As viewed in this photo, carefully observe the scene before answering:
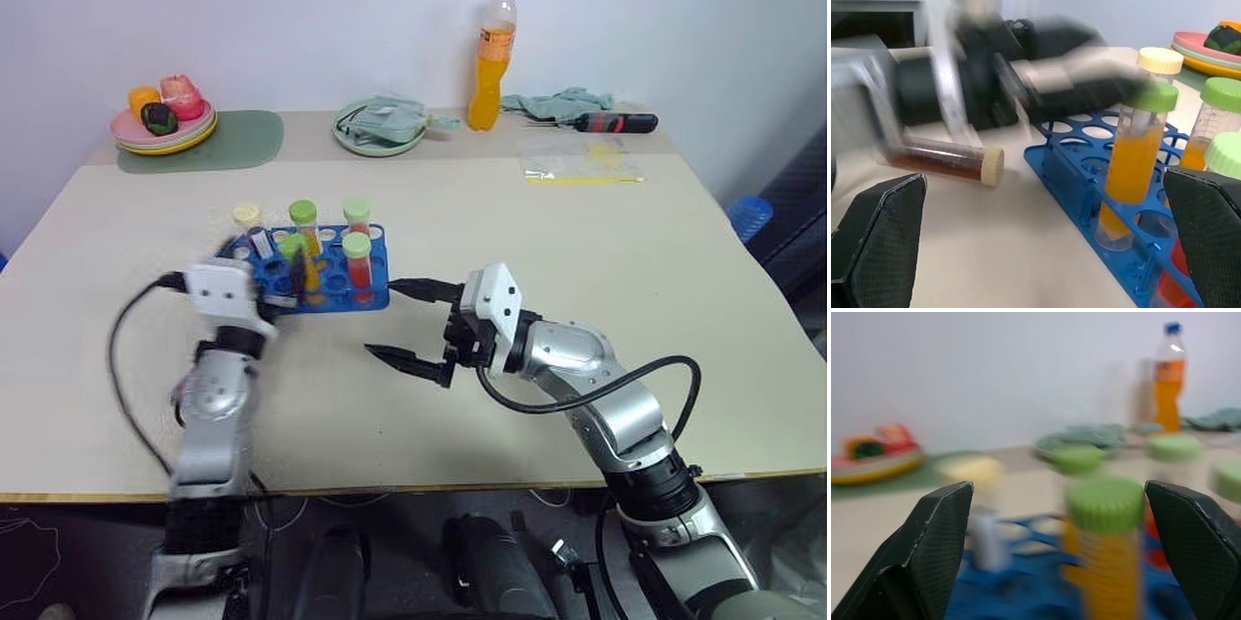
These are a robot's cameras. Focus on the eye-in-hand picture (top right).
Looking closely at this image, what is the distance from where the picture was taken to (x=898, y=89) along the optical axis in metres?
0.228

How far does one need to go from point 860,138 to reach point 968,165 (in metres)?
0.116

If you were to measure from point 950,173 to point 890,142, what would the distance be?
10.7 cm

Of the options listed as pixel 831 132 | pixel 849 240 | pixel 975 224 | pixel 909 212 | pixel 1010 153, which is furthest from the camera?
pixel 1010 153

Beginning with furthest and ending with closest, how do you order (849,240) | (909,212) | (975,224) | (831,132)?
(975,224) > (831,132) > (909,212) > (849,240)

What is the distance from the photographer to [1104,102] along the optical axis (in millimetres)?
218

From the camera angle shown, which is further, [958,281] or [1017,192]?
[1017,192]

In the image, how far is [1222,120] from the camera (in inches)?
10.24

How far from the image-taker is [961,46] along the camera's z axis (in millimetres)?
222

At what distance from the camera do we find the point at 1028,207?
1.019ft

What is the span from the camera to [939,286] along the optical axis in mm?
230

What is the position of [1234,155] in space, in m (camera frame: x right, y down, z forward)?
(0.083, 0.001, 0.172)

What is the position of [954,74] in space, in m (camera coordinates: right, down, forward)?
(-0.044, -0.043, 0.216)

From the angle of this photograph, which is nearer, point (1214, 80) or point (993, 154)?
point (1214, 80)

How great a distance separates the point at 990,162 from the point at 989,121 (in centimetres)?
9.0

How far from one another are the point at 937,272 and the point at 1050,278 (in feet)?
0.236

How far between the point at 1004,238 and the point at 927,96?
0.111 metres

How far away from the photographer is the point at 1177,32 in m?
0.792

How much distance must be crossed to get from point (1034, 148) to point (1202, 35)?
0.561 metres

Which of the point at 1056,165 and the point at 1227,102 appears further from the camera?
the point at 1056,165

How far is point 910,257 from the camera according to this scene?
0.087 meters

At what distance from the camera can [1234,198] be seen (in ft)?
0.262

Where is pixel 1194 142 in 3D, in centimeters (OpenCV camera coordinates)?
(10.5, -0.7, 27.2)
